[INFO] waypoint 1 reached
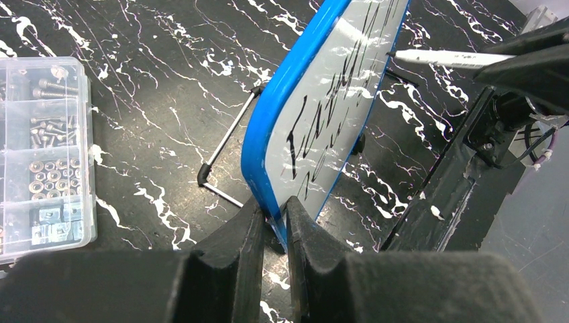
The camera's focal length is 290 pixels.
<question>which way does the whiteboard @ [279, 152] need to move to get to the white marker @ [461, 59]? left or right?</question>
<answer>right</answer>
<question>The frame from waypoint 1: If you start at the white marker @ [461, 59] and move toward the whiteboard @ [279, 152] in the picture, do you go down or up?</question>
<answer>down</answer>
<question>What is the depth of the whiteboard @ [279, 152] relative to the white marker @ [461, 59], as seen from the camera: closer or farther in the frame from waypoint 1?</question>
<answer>closer</answer>
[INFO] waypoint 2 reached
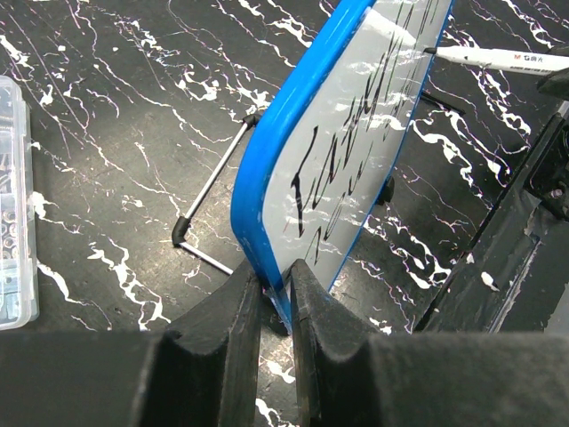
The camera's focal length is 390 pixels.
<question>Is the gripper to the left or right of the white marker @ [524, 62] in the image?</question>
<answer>left</answer>
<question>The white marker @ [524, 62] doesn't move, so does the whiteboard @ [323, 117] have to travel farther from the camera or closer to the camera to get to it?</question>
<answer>farther</answer>
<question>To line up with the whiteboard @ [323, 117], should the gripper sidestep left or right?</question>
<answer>right</answer>
